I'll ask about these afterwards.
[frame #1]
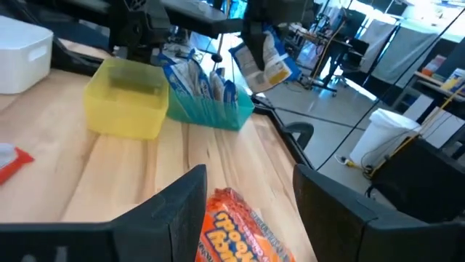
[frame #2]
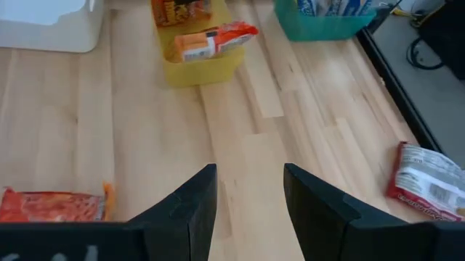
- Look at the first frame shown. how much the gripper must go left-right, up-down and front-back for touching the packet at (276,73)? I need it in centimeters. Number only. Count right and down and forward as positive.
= [6.9, -0.6, 33.1]
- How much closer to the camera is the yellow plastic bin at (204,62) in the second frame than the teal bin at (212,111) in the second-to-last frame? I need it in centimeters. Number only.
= 14.4
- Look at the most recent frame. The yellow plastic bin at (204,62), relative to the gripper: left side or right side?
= left
